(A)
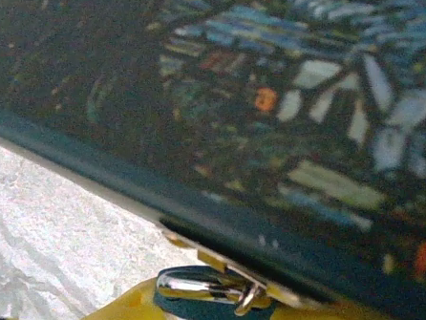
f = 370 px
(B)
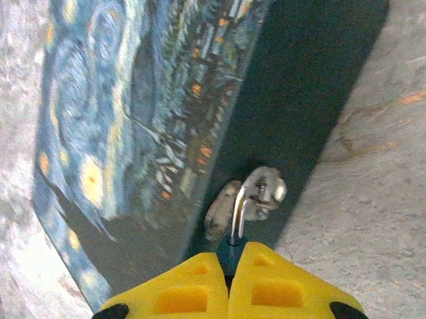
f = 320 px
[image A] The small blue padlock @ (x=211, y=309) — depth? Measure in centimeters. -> About 7.5 cm from the camera.
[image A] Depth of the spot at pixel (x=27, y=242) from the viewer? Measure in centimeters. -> The camera is 31.5 cm from the spot at pixel (x=27, y=242).
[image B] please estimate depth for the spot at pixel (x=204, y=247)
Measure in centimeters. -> Maybe 10.2 cm.
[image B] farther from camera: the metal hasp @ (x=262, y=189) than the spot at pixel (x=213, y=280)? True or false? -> True
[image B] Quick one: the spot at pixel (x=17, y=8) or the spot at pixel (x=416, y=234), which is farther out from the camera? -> That would be the spot at pixel (x=17, y=8).
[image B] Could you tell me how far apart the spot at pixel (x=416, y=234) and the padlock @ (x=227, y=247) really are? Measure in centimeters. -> 8.0 cm or so.
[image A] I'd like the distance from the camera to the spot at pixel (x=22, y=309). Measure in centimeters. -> About 32.9 cm.
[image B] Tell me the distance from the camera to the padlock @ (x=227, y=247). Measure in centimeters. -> I'd say 9.4 cm.
